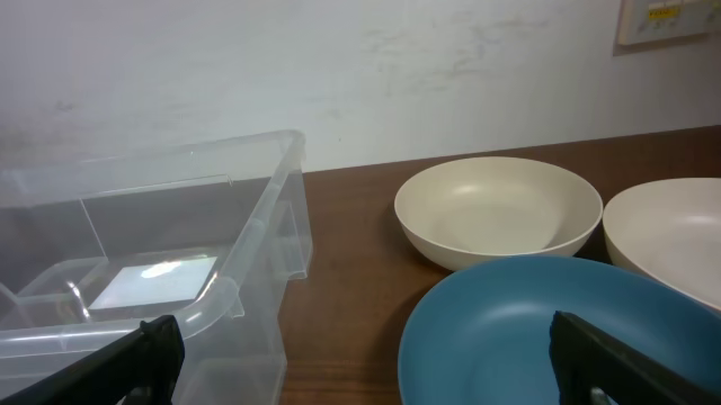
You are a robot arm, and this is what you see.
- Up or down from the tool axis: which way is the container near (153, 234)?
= down
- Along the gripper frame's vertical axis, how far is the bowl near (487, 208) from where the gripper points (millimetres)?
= 124 down
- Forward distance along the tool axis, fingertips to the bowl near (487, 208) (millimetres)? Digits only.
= 335
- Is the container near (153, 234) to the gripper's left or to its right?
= left
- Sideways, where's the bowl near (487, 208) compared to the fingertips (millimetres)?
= 158 right
